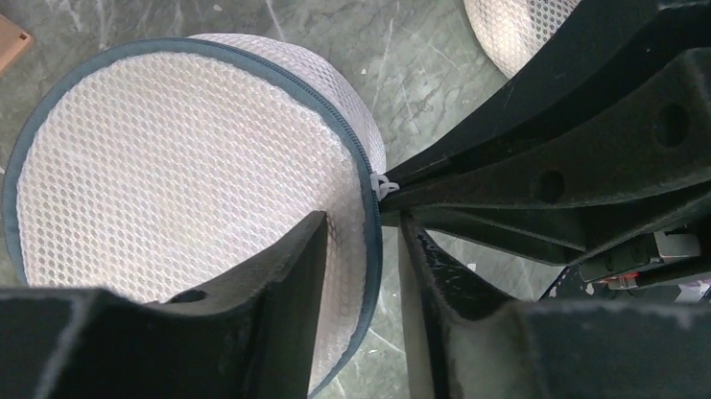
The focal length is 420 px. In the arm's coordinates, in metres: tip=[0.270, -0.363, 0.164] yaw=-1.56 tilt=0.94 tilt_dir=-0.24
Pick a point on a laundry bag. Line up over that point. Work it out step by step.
Laundry bag: at (201, 137)
Spot straight below the gripper: (361, 219)
Gap right in the image: about -0.056 m
Gap up in the image: about 0.030 m
Image right, in the arm's axes = (cos(yaw), sin(yaw)) = (cos(-1.56), sin(-1.56)) = (0.011, -1.000)
Image up, in the arm's axes = (-sin(yaw), cos(yaw)) = (1.000, 0.011)
Move = gap right * image right + gap up * image up = -0.056 * (0.011, -1.000) + 0.030 * (1.000, 0.011) = (0.029, 0.056) m
Goal = tip + move = (0.270, -0.363) + (0.029, 0.056) = (0.299, -0.307) m
Distance to move = sqrt(0.029^2 + 0.056^2) = 0.063 m
Lined up before the move (within 0.02 m)? 0.063 >= 0.02, so no
